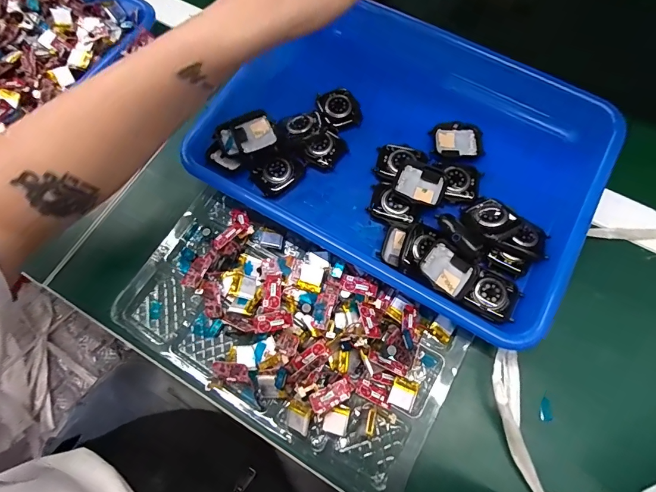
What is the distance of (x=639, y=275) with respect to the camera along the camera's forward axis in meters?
0.308

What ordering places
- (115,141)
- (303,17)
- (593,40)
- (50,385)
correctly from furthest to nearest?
(593,40) > (50,385) > (115,141) > (303,17)

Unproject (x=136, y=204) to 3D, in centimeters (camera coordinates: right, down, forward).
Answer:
(-18.7, -4.0, 36.0)

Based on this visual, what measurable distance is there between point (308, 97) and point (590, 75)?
90.7cm

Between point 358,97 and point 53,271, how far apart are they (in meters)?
0.321

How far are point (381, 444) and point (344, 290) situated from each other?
116 millimetres

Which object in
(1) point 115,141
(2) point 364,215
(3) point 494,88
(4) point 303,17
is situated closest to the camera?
(4) point 303,17

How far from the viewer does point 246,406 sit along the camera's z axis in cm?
28.1

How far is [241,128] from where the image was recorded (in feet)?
1.053

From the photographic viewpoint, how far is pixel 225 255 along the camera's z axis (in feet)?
1.017

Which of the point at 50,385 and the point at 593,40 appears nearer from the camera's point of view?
the point at 50,385

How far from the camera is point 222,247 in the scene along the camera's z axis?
1.015ft

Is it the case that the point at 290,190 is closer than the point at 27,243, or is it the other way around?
the point at 27,243

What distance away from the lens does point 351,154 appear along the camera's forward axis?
330 millimetres

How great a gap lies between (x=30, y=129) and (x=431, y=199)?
278mm

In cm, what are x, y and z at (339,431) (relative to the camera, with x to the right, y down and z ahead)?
(0.8, 13.6, 27.4)

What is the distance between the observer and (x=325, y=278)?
300 mm

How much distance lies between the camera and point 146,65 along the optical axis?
0.213 m

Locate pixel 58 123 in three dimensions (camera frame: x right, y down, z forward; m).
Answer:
(-0.157, -0.072, 0.214)

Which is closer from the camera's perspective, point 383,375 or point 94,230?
point 383,375

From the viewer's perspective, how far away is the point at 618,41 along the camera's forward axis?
33.71 inches

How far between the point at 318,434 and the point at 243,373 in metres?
0.073

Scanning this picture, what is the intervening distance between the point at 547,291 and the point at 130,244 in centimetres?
37.6
